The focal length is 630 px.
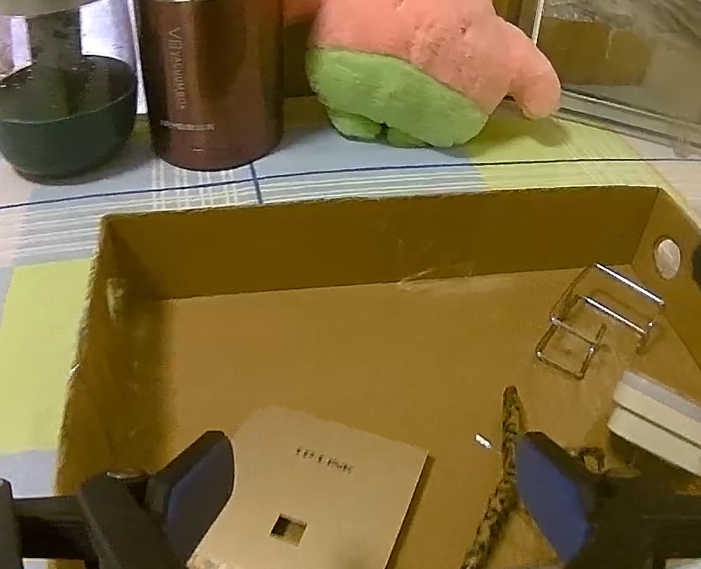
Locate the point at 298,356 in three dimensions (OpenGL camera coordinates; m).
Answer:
(-0.027, -0.037, -0.328)

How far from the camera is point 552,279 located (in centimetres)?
38.5

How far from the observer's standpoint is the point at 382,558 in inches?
9.28

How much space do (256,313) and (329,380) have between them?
0.06m

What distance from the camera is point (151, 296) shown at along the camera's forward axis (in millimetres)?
346

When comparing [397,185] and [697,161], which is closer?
[397,185]

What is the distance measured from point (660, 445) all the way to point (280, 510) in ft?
0.55

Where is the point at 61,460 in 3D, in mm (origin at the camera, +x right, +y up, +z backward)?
(-102, -61, -199)

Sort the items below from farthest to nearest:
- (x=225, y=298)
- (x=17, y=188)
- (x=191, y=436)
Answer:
(x=17, y=188), (x=225, y=298), (x=191, y=436)

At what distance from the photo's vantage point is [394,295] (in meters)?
0.37

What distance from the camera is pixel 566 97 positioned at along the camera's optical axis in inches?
21.59

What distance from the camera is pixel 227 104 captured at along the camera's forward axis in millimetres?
438

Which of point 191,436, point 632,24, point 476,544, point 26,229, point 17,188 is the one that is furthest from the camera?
point 632,24

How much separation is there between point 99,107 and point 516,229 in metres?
0.30

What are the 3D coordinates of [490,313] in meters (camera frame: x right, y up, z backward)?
(0.080, -0.016, -0.359)

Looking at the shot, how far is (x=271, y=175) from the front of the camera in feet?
1.51

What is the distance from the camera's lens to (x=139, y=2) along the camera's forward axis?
0.39 m

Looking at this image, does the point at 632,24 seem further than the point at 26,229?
Yes

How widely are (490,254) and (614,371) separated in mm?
102

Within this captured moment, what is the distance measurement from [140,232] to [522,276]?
8.96 inches

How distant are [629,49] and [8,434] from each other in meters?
0.57

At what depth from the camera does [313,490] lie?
259 mm

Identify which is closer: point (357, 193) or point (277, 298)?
point (277, 298)
